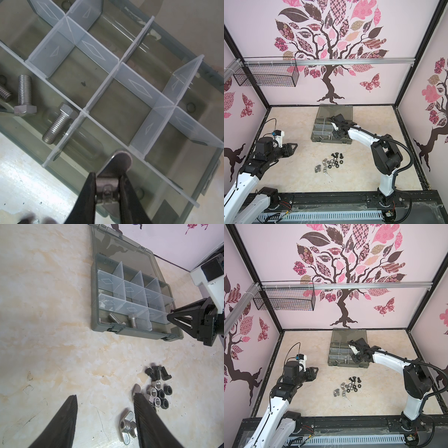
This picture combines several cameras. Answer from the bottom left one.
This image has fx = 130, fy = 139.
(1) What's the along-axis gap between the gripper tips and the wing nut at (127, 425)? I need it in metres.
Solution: 0.084 metres ahead.
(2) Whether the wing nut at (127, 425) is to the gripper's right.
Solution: Yes.
